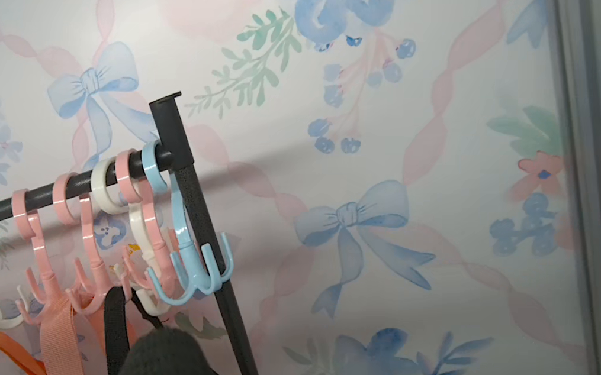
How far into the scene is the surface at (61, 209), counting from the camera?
10.9 inches
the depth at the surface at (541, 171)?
20.7 inches
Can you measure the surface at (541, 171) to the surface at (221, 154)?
14.6 inches
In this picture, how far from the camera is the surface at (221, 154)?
20.6 inches
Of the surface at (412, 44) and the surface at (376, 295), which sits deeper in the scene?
The surface at (376, 295)
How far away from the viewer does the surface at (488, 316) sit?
23.1 inches
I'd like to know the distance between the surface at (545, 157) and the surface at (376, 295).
9.7 inches
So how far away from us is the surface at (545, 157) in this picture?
20.5 inches
